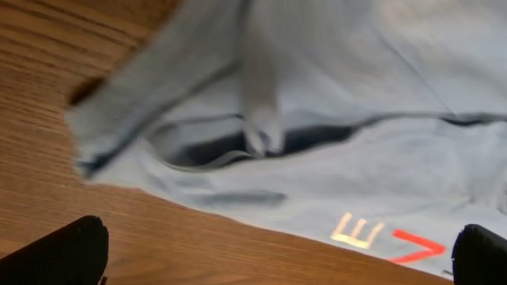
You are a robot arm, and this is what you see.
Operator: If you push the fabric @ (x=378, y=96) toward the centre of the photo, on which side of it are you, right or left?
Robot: Right.
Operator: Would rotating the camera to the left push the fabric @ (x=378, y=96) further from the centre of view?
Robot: Yes.
